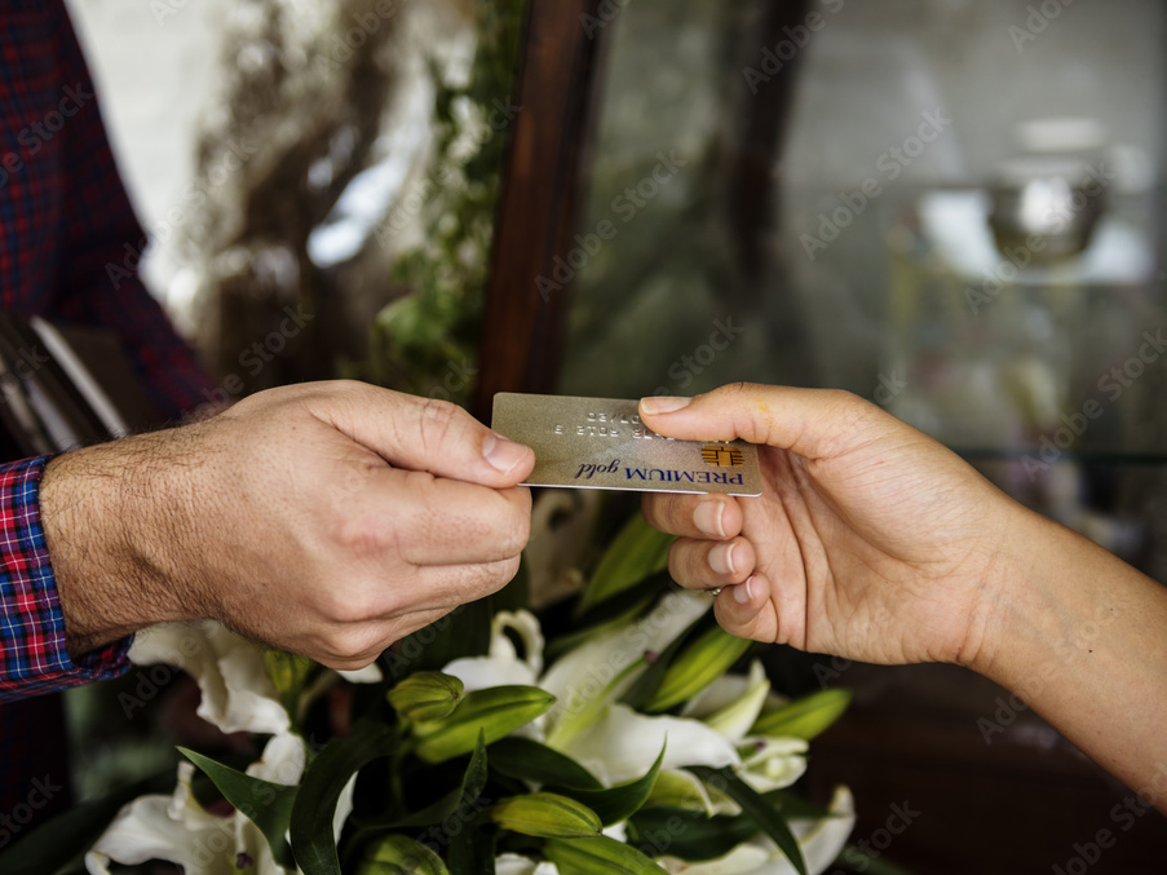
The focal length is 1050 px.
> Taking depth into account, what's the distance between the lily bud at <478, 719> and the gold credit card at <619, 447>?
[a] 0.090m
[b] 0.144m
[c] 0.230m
a
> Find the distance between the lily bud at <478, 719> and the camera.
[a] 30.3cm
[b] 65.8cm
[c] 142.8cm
a
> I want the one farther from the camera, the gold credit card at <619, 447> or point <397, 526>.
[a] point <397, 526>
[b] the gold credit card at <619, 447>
b
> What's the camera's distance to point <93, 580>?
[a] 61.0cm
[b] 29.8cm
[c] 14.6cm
b
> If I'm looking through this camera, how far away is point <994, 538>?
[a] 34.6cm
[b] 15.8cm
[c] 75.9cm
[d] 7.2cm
a
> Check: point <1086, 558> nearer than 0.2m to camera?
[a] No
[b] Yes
a
